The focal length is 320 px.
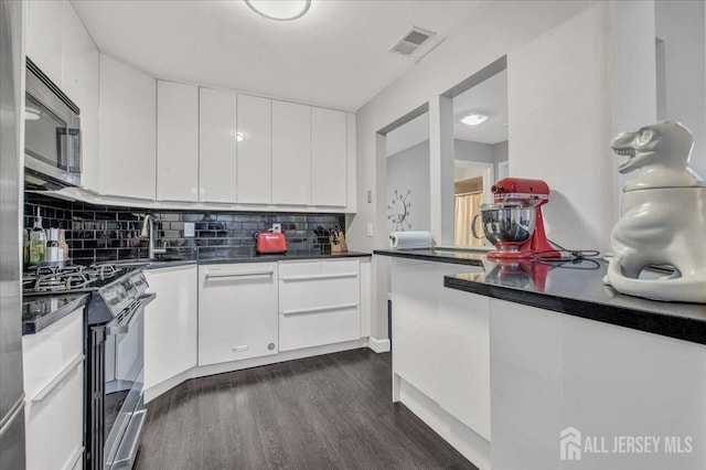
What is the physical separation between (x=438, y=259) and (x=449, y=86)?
1.24 metres

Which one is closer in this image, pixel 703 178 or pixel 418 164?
pixel 703 178

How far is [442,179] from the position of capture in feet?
7.16

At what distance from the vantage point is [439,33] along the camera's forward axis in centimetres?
204

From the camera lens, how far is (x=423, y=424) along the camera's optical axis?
1813 mm

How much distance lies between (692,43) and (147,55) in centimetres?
307

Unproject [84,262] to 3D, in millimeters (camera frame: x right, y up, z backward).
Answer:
(-1904, -192, -2287)

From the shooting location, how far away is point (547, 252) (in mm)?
1278

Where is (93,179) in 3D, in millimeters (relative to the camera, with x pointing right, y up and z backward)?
(-1628, 349, -2021)

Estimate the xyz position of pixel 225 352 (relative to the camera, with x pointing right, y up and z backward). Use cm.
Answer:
(-98, -91, -249)

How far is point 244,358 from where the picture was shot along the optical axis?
8.34 ft

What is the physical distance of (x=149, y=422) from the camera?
1.87 metres

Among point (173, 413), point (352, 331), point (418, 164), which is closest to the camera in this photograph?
point (173, 413)

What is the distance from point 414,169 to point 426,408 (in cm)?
408

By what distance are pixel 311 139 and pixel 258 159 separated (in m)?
0.55

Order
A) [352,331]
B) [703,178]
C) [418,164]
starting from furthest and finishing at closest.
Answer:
[418,164], [352,331], [703,178]

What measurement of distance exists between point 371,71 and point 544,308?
2.34 meters

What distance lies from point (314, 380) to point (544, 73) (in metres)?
2.32

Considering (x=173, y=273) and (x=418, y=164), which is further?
(x=418, y=164)

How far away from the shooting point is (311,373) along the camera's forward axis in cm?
248

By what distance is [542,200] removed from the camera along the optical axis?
4.54ft

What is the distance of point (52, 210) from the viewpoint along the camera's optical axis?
198 cm

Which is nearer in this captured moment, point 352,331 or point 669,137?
point 669,137
